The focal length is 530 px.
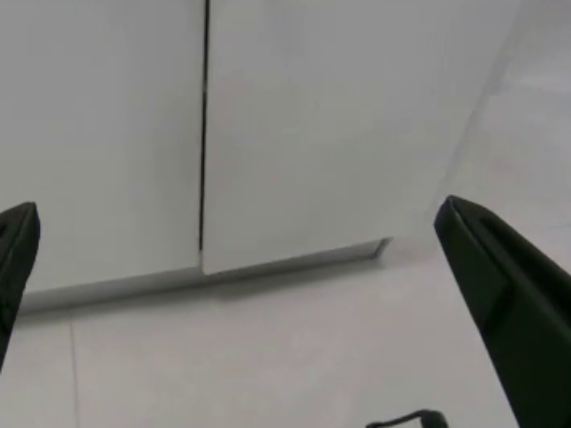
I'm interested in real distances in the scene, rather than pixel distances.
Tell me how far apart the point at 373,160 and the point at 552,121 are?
0.895 m

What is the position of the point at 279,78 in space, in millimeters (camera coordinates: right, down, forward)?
(-11, -160, 643)

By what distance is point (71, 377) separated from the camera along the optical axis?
744 millimetres

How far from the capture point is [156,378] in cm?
76.5

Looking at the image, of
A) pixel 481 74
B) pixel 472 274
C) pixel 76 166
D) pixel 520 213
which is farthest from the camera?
pixel 520 213

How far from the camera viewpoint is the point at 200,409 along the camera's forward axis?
743 millimetres

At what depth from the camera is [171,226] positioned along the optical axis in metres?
0.730

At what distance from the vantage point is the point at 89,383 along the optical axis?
2.435 feet

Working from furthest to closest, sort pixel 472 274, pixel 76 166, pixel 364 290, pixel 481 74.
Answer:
pixel 364 290 → pixel 481 74 → pixel 76 166 → pixel 472 274

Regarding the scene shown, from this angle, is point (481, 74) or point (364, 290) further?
point (364, 290)

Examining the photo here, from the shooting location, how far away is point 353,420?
2.531ft

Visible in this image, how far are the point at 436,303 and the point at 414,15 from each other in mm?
500

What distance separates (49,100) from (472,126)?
581mm

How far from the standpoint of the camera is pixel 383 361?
853 millimetres

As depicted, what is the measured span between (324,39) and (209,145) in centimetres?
18.3

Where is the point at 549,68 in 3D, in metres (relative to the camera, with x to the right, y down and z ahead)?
(0.757, -0.420, 1.695)

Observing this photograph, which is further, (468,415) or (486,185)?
(486,185)

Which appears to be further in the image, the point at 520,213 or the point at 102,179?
the point at 520,213

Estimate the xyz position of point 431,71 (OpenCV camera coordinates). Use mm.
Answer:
(182, -180, 719)

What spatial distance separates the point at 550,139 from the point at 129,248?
112.3 cm

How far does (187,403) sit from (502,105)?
117.2 centimetres

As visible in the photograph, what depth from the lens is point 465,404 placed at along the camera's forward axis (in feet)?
2.692

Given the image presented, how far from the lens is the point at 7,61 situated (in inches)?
20.39
